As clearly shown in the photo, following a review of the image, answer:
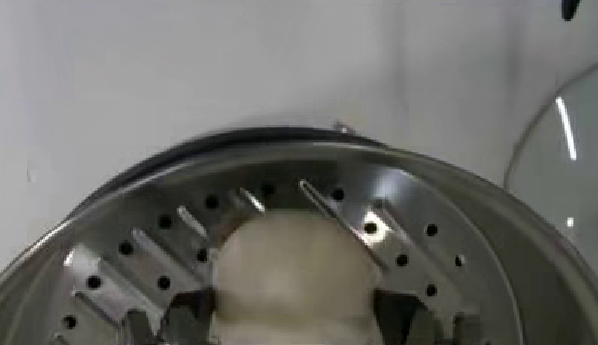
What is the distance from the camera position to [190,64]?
14.59 inches

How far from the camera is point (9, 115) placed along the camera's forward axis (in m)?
0.349

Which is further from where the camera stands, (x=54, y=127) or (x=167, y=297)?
(x=54, y=127)

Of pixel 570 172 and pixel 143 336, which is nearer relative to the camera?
pixel 143 336

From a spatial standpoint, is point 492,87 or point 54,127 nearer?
point 54,127

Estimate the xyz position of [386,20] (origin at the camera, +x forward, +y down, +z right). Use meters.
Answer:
(0.398, -0.120, 0.069)

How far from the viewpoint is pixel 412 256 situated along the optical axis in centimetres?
25.7

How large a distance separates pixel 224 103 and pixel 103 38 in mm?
100

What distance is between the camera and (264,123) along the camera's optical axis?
15.16 inches

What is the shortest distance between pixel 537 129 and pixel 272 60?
0.763 ft

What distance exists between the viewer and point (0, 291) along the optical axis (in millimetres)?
171

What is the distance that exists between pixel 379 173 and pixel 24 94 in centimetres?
26.8

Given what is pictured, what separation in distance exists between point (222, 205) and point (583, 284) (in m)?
0.156

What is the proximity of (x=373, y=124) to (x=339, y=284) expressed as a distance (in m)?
0.202

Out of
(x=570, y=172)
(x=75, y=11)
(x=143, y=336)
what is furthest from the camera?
(x=570, y=172)

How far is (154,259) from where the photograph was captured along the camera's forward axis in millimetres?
230

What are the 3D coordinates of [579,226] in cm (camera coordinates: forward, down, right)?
(44.7, 4.8, 24.7)

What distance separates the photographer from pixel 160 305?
23.9 cm

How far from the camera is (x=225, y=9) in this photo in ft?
1.221

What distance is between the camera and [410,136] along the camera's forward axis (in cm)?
41.2

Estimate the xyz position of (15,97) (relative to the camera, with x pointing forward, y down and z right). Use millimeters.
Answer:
(348, -54, -206)

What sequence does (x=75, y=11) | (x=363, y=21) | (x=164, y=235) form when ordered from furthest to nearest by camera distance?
(x=363, y=21) → (x=75, y=11) → (x=164, y=235)

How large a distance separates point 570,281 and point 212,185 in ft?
0.513
